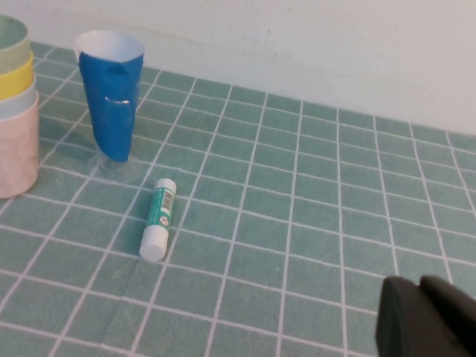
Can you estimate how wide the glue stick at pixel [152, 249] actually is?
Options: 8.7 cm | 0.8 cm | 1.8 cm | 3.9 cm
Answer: 1.8 cm
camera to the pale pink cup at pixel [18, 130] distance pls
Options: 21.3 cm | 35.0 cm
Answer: 35.0 cm
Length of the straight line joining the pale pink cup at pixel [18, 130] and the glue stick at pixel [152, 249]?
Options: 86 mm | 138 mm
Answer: 138 mm
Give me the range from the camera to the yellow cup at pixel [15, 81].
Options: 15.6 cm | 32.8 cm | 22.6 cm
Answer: 32.8 cm
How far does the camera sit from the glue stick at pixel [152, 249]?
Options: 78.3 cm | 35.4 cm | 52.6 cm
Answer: 35.4 cm
